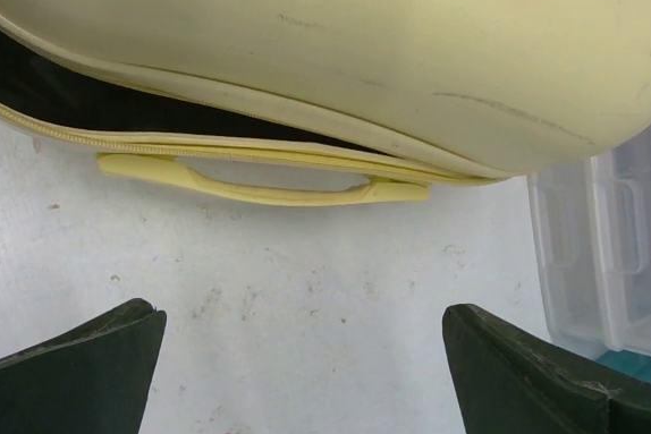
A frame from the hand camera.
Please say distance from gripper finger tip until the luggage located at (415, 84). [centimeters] 13.2
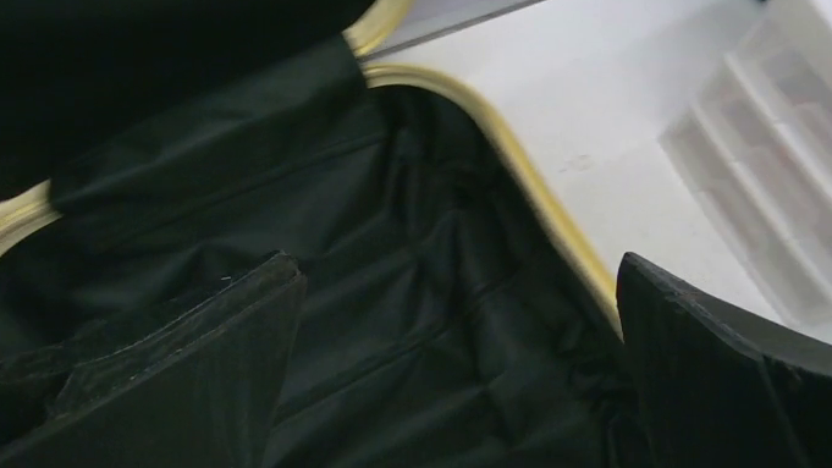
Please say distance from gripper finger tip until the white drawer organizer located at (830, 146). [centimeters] 38.8
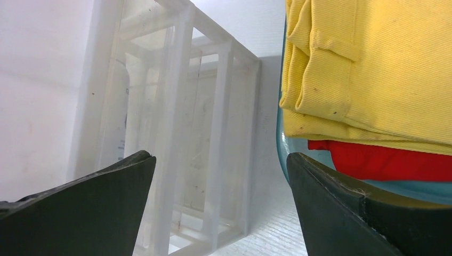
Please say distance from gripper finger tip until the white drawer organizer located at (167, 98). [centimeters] 8.9
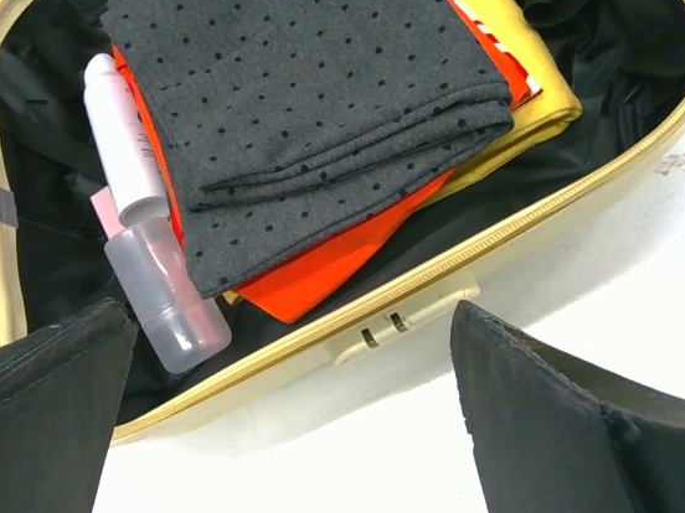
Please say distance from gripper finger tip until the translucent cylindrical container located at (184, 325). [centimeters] 21.1
